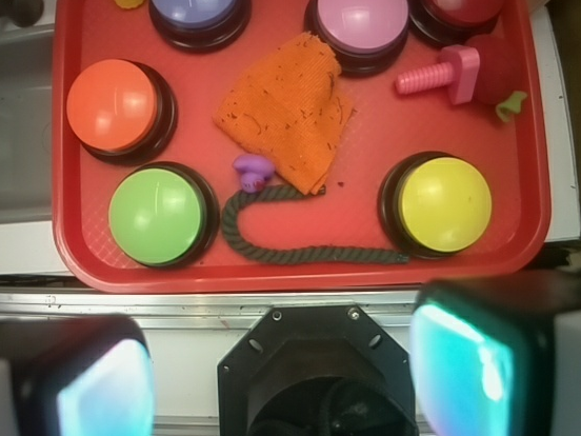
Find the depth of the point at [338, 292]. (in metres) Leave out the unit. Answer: 0.281
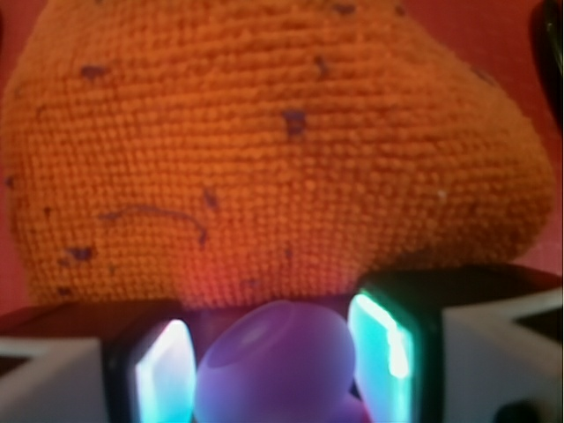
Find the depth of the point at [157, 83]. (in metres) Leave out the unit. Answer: 0.043
